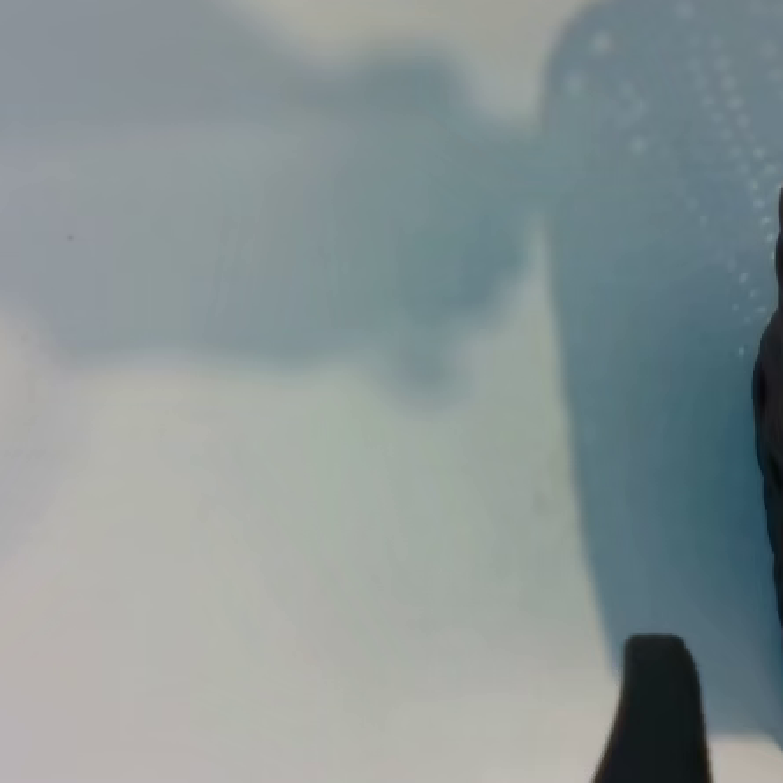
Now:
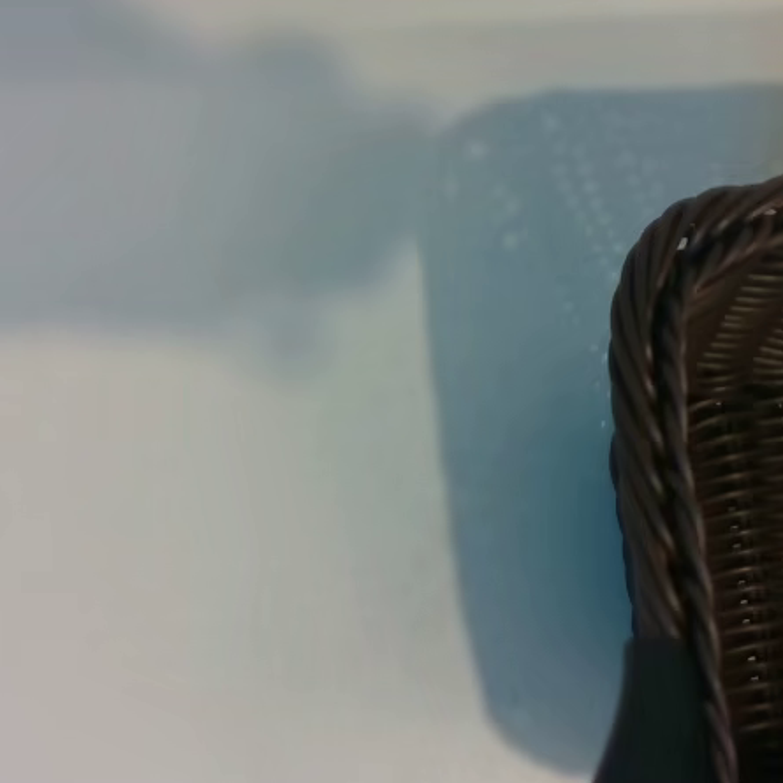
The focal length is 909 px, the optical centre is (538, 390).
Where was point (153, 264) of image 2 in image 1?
[256, 174]
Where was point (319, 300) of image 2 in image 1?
[432, 213]
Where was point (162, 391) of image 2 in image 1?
[269, 312]
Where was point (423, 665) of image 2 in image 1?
[549, 612]
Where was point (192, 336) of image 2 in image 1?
[299, 253]
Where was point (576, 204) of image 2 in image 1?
[710, 106]
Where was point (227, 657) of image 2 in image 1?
[343, 598]
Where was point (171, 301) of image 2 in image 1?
[276, 215]
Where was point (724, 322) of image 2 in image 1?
out of view
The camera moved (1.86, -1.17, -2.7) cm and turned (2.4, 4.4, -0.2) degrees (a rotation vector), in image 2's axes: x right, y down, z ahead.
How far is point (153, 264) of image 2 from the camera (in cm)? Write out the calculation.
Match in image 1: (256, 174)
Lens distortion: small
Without the rotation = (256, 174) rotated by (-2.4, -4.4, 0.2) degrees = (181, 207)
Shift in y = 207 - 264 = -57 px
Pixels from centre = 207 - 390 = -183 px
Depth = (focal length × move down - pixels from centre × move ahead) / shift = (909 × (-1.17) - (-183) × (-2.7)) / (-57) = (-1063.53 - 494.1) / (-57) = -1557.63 / (-57) = 27.3 cm
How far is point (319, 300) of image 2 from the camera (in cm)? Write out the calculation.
Match in image 1: (432, 213)
Lens distortion: small
Without the rotation = (432, 213) rotated by (-2.4, -4.4, 0.2) degrees = (362, 250)
Shift in y = 250 - 300 = -50 px
Pixels from centre = 250 - 390 = -140 px
Depth = (focal length × move down - pixels from centre × move ahead) / shift = (909 × (-1.17) - (-140) × (-2.7)) / (-50) = (-1063.53 - 378) / (-50) = -1441.53 / (-50) = 28.8 cm
